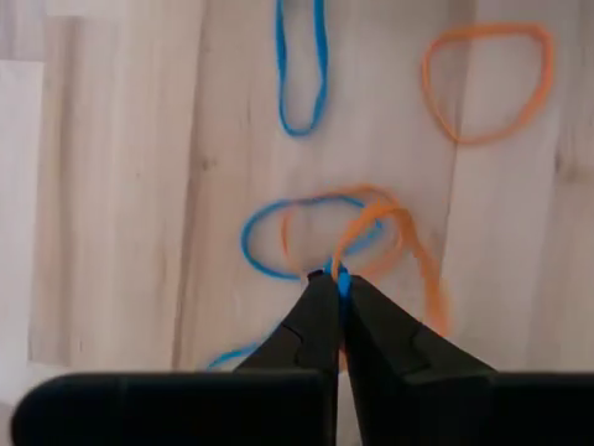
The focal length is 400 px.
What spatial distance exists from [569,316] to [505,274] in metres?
0.04

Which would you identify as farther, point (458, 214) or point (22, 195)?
point (22, 195)

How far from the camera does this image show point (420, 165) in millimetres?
197

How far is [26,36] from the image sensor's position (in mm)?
229

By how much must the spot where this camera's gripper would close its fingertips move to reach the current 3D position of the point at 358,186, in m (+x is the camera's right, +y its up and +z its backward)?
(0.019, 0.038, -0.093)

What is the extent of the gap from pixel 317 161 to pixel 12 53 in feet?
0.61

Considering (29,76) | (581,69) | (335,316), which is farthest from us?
(29,76)

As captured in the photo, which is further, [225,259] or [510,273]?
[225,259]

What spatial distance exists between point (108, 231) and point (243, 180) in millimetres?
83

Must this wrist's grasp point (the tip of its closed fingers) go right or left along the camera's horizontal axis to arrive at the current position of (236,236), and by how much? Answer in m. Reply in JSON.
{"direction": "left", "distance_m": 0.044}

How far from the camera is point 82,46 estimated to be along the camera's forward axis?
22.3cm

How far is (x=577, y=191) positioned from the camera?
185mm

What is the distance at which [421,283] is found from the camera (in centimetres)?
19.9

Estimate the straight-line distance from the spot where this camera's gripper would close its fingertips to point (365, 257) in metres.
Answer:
0.10

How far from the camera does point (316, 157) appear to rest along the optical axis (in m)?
0.20

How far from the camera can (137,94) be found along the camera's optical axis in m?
0.22

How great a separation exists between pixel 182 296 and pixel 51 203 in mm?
94

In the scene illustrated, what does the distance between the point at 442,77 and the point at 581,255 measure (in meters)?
0.11

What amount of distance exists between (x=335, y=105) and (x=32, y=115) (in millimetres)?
173

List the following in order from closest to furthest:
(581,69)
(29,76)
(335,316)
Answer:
1. (335,316)
2. (581,69)
3. (29,76)

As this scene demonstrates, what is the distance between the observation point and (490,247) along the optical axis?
0.19 metres

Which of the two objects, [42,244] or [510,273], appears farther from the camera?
[42,244]

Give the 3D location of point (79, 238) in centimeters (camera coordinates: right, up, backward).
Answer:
(-12.3, -0.9, -22.8)

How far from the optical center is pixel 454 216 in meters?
0.20

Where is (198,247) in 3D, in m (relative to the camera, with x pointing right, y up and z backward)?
(-0.053, -0.013, -0.217)

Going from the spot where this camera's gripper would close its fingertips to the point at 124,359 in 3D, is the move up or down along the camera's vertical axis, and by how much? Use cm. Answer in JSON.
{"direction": "down", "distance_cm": 5.8}

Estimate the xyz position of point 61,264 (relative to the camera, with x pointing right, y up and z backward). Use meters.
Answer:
(-0.136, -0.024, -0.231)
